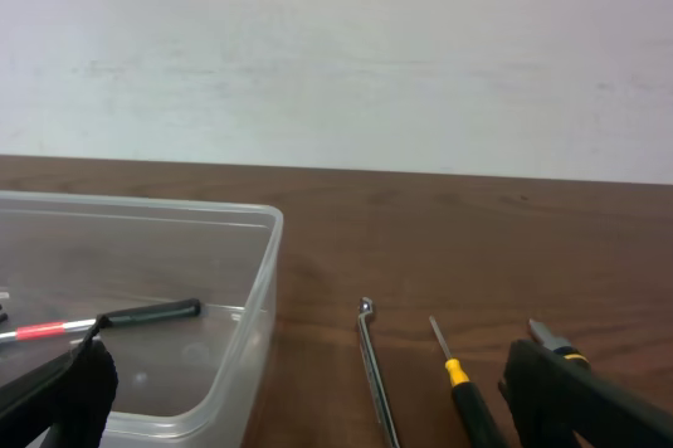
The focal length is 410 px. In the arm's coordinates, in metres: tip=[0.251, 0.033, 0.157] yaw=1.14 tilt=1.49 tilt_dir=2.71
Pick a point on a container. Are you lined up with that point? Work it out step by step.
Container: pixel (247, 252)
Going straight down, the gripper lands: below the image
Offset right in the image ~ -0.052 m
Offset up in the image ~ 0.208 m
Image right, in the arm's axes = (cos(yaw), sin(yaw)) = (cos(1.14), sin(1.14)) = (0.418, 0.909)
Image up, in the arm's axes = (-sin(yaw), cos(yaw)) = (-0.909, 0.418)
Move = offset right * image right + offset up * image up = -0.052 * (0.418, 0.909) + 0.208 * (-0.909, 0.418) = (-0.211, 0.040) m
Target = tip + move = (0.251, 0.033) + (-0.211, 0.040) = (0.040, 0.073) m
Distance to move = sqrt((-0.211)**2 + 0.040**2) = 0.215 m
Lined up (within 0.02 m)? 0.215 >= 0.02, so no
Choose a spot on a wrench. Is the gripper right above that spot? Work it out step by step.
Wrench: pixel (374, 365)
Going straight down, the gripper lands: below the image
Offset right in the image ~ 0.044 m
Offset up in the image ~ 0.150 m
Image right, in the arm's axes = (cos(yaw), sin(yaw)) = (cos(1.14), sin(1.14)) = (0.418, 0.909)
Image up, in the arm's axes = (-sin(yaw), cos(yaw)) = (-0.909, 0.418)
Move = offset right * image right + offset up * image up = 0.044 * (0.418, 0.909) + 0.150 * (-0.909, 0.418) = (-0.118, 0.103) m
Target = tip + move = (0.251, 0.033) + (-0.118, 0.103) = (0.133, 0.136) m
Distance to move = sqrt((-0.118)**2 + 0.103**2) = 0.157 m
Lined up (within 0.02 m)? 0.157 >= 0.02, so no
